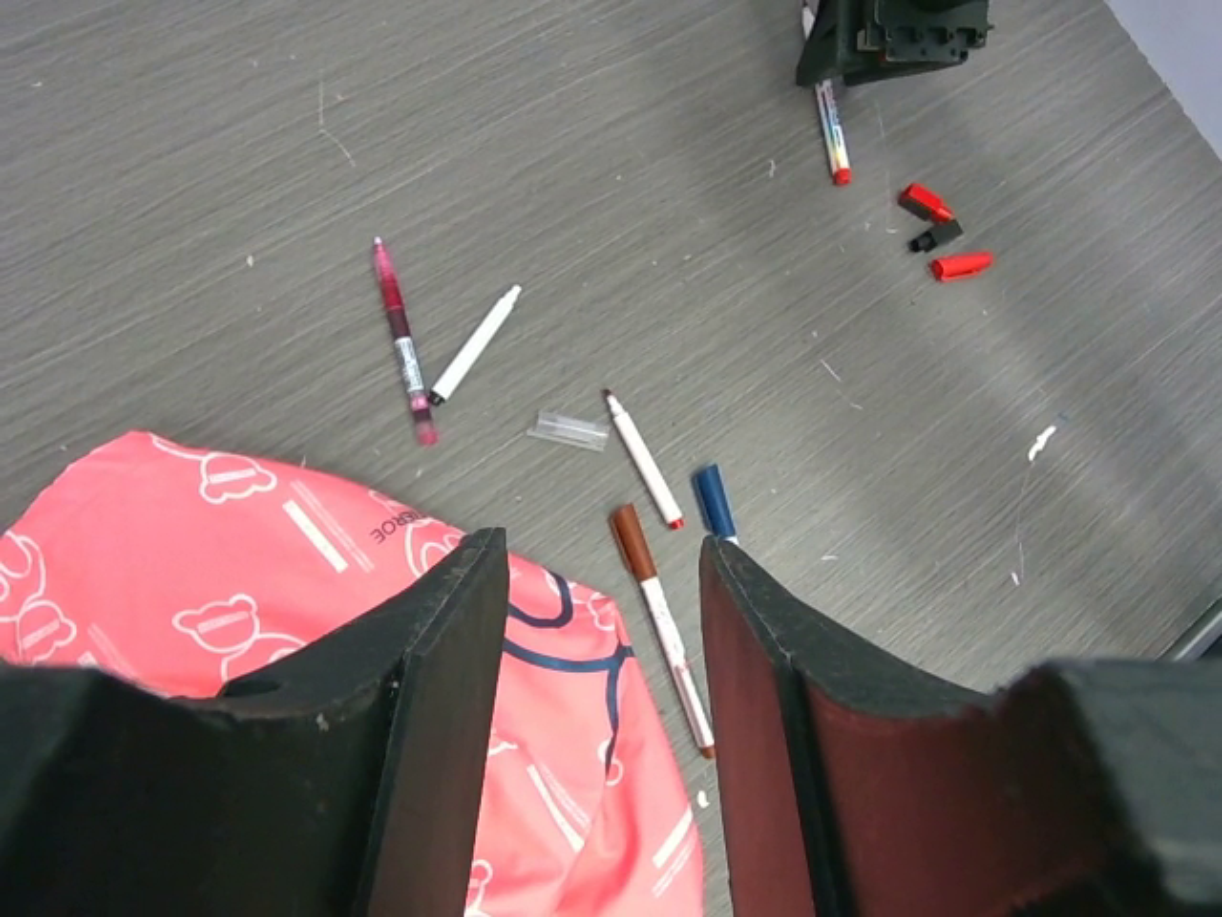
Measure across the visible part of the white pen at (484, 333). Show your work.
True span ≈ 8.0 cm
Endpoints: (436, 399), (518, 287)
Span in the image = √((518 − 436)² + (399 − 287)²) = 139 px
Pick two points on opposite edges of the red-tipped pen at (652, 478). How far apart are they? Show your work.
True span ≈ 8.8 cm
Endpoints: (605, 389), (678, 528)
Span in the image = √((678 − 605)² + (528 − 389)²) = 157 px
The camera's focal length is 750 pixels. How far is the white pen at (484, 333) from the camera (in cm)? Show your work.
Distance = focal length × true span ÷ span in the image = 750 × 8.0 ÷ 139 = 43.2 cm
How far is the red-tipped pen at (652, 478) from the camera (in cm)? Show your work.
Distance = focal length × true span ÷ span in the image = 750 × 8.8 ÷ 157 = 42.0 cm
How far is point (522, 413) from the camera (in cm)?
41.5
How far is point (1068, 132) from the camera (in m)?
0.533
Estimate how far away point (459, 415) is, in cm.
40.8
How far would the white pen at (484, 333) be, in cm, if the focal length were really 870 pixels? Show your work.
Distance = focal length × true span ÷ span in the image = 870 × 8.0 ÷ 139 = 50.1 cm
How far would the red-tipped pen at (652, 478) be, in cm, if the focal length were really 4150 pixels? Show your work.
Distance = focal length × true span ÷ span in the image = 4150 × 8.8 ÷ 157 = 232.6 cm
